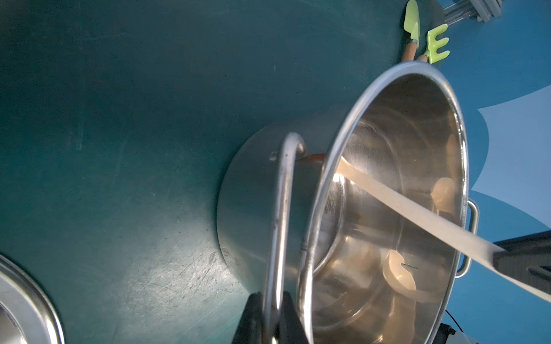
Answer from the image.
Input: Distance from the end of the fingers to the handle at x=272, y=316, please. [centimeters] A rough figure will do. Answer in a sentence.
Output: From the end effector fingertips to the handle at x=272, y=316 it is 2 cm.
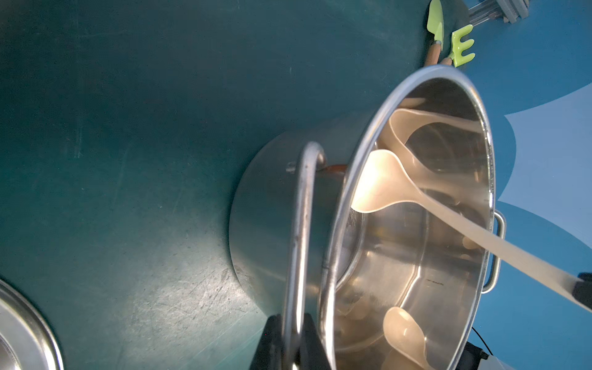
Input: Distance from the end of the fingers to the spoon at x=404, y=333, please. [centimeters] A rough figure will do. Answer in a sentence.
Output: From the end effector fingertips to the spoon at x=404, y=333 it is 23 cm.
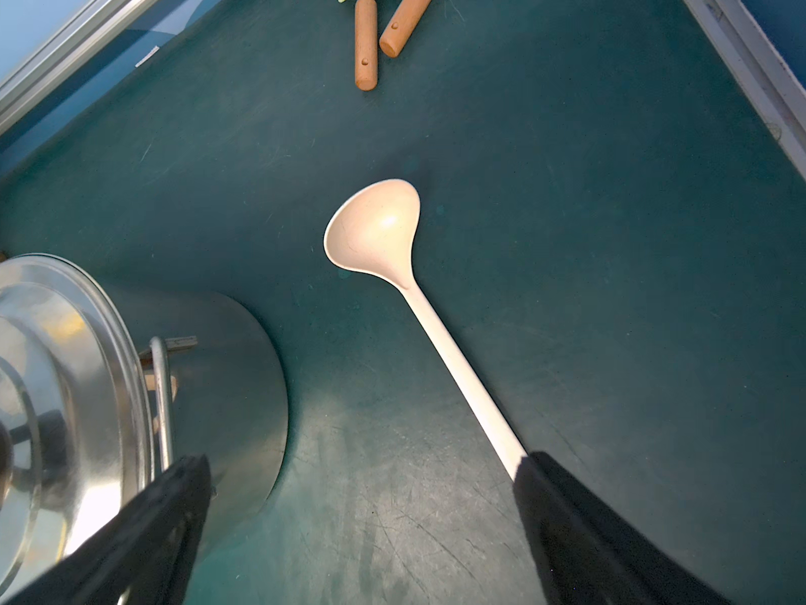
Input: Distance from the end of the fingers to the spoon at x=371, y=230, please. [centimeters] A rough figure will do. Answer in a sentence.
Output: From the end effector fingertips to the spoon at x=371, y=230 it is 23 cm.
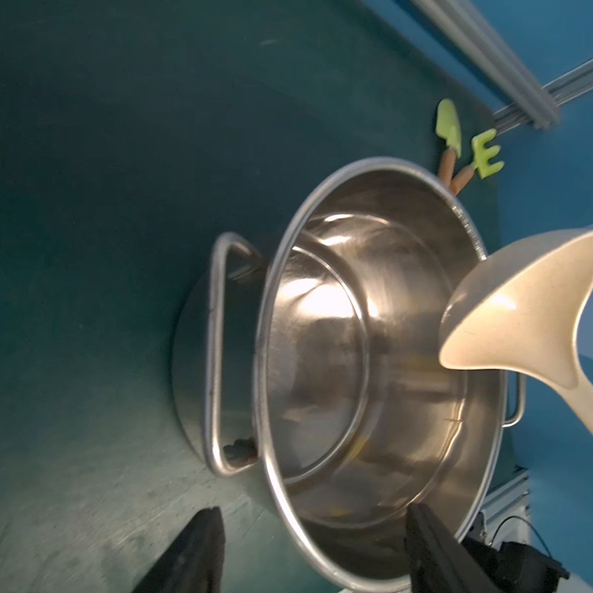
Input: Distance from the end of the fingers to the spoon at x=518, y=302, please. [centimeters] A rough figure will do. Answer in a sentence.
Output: From the end effector fingertips to the spoon at x=518, y=302 it is 15 cm.
